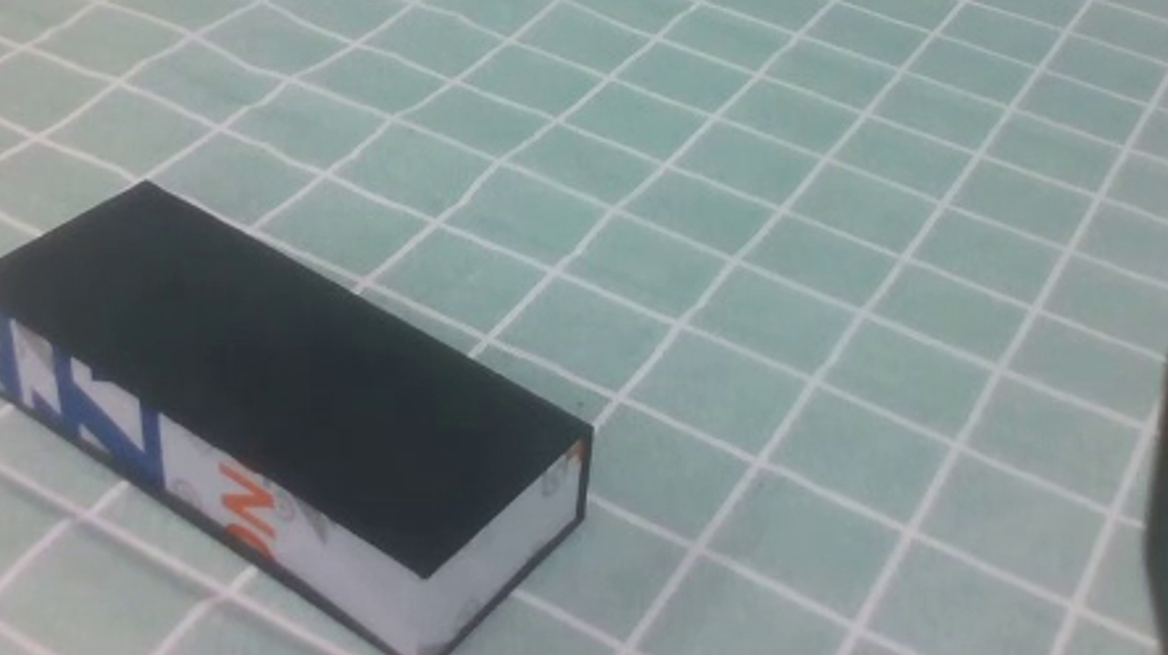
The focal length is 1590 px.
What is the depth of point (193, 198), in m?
0.57
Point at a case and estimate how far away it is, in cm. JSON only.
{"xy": [282, 411], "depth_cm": 42.7}
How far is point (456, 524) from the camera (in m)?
0.40
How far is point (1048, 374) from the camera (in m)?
0.54
